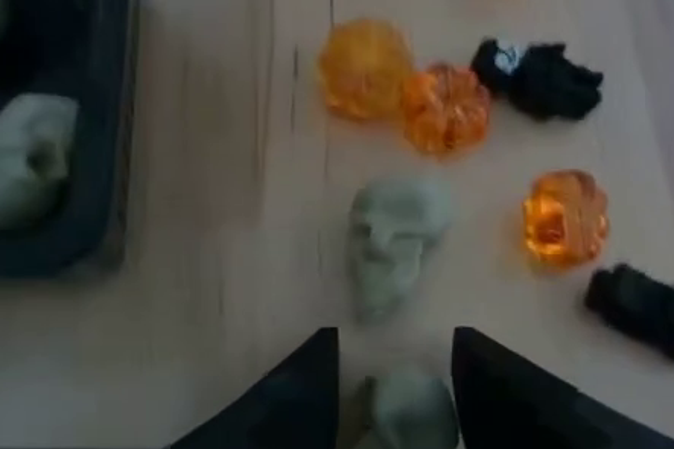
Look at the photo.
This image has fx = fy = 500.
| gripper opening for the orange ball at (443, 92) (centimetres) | 2.2 |
